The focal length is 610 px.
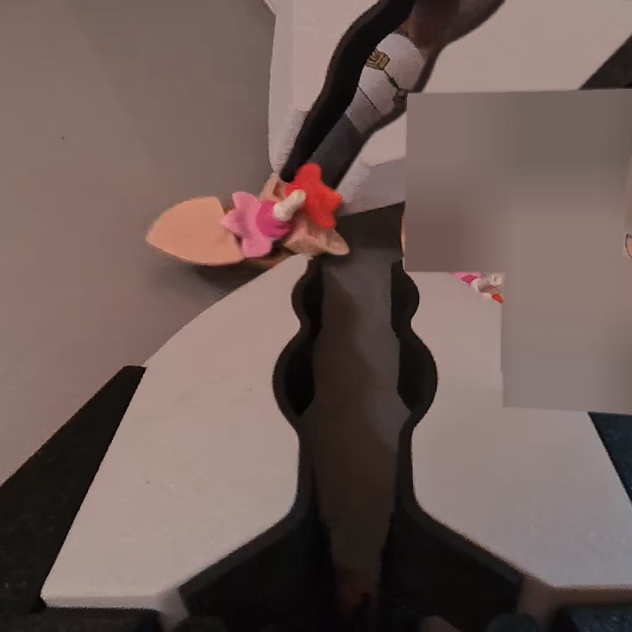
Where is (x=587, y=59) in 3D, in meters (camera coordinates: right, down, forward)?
(0.048, -0.045, 0.102)

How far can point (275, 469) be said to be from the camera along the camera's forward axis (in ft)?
0.256

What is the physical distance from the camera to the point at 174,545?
0.070 m

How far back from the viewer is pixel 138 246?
0.459 ft

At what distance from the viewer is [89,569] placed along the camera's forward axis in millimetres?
68

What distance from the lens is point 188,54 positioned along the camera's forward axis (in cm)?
15.5

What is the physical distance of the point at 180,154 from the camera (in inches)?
5.82

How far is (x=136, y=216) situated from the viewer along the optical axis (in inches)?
5.57

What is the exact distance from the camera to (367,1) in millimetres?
110

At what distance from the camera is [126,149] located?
145mm
